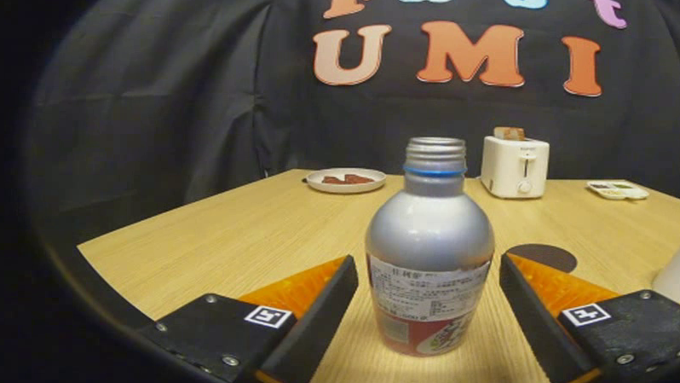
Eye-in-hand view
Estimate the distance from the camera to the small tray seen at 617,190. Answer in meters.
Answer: Measured from the camera, the small tray seen at 617,190 is 0.402 meters away.
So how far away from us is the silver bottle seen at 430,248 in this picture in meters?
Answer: Measured from the camera, the silver bottle seen at 430,248 is 0.116 meters away.
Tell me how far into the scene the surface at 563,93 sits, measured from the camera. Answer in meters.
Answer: The camera is separated from the surface at 563,93 by 0.570 meters.
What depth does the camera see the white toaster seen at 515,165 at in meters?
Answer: In camera coordinates, the white toaster seen at 515,165 has a depth of 0.454 meters.
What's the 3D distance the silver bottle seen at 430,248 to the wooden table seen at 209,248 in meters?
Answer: The distance from the silver bottle seen at 430,248 to the wooden table seen at 209,248 is 0.321 meters.
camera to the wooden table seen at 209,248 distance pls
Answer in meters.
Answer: From the lens, the wooden table seen at 209,248 is about 0.342 meters away.
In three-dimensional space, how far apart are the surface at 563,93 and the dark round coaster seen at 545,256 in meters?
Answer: Measured in 3D, the distance from the surface at 563,93 to the dark round coaster seen at 545,256 is 0.664 meters.
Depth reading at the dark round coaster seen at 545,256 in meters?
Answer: In camera coordinates, the dark round coaster seen at 545,256 has a depth of 0.254 meters.
